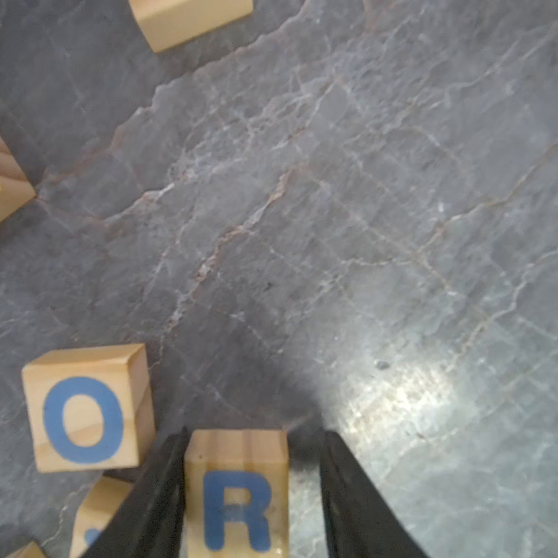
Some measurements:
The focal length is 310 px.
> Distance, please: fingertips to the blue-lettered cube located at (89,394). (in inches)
Roughly 1.9 in
